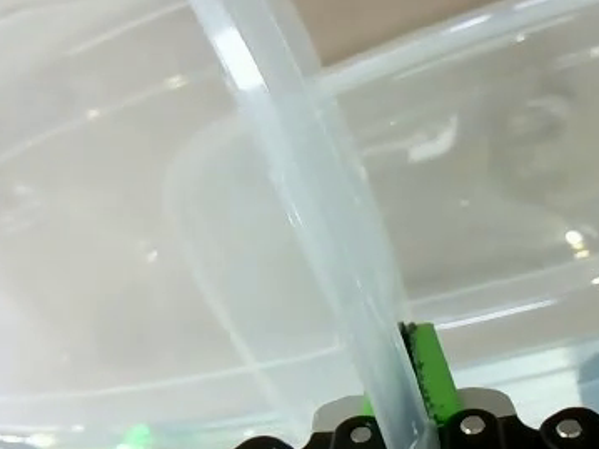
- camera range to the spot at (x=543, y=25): 274 mm
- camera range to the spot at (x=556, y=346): 354 mm
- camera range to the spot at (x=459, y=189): 325 mm
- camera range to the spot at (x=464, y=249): 341 mm
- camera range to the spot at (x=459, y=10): 283 mm
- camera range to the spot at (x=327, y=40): 308 mm
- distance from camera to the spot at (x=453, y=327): 367 mm
